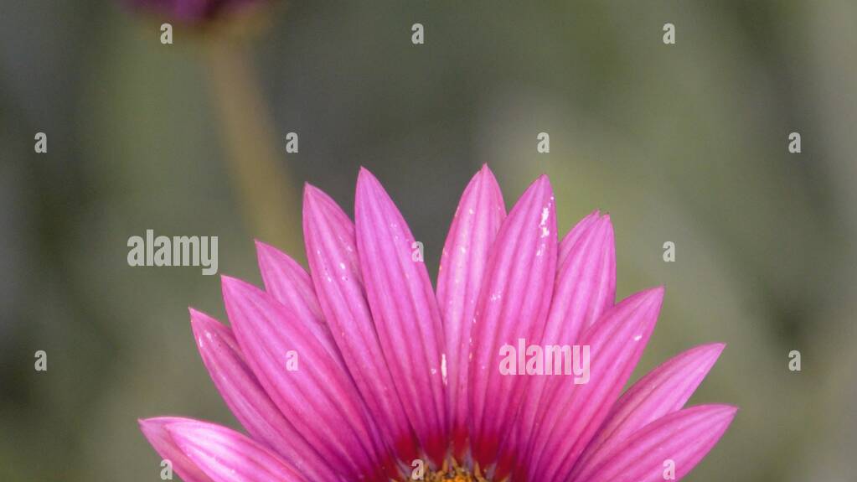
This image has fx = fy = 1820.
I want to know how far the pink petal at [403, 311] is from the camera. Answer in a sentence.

The pink petal at [403, 311] lies at roughly 17.9 centimeters from the camera.

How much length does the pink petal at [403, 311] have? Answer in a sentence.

The real-world length of the pink petal at [403, 311] comes to approximately 3.0 centimeters.

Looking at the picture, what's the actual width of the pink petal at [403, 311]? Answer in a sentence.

Side to side, the width of the pink petal at [403, 311] is about 0.6 centimeters.

